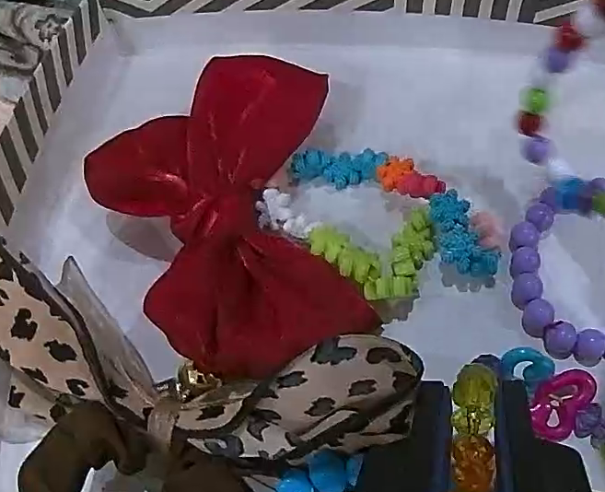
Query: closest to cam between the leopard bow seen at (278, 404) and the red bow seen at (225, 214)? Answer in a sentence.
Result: The leopard bow is closer.
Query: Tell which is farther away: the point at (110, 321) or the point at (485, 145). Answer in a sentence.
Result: The point at (485, 145) lies farther out.
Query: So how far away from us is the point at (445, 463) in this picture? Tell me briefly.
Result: 92 millimeters.
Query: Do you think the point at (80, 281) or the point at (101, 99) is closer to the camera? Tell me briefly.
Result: Should be the point at (80, 281).
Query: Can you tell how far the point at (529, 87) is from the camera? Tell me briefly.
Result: 196 millimeters from the camera.
